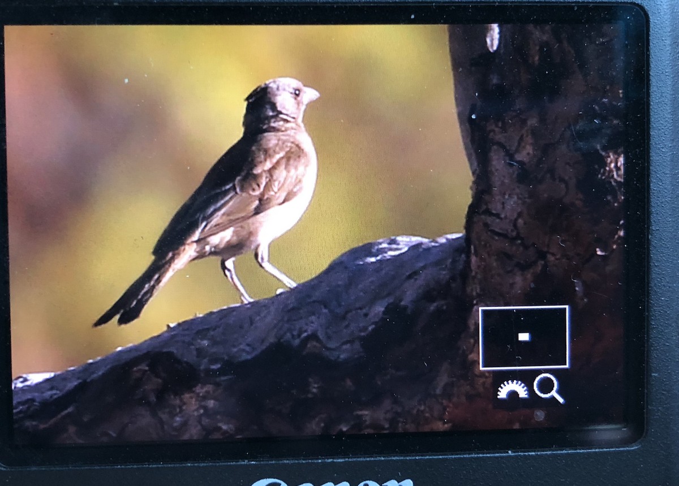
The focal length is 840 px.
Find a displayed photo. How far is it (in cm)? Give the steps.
Location: (318, 232)
Opposite edges: (9, 237), (627, 223)
Apparent span = √((627 - 9)² + (237 - 223)²) = 618 px
Real span ≈ 6.5 cm
Distance = focal length × real span / apparent span = 840 × 6.5 / 618 = 8.8 cm
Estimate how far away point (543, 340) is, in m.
0.09
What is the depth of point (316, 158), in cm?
8.8
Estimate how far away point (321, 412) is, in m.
0.09
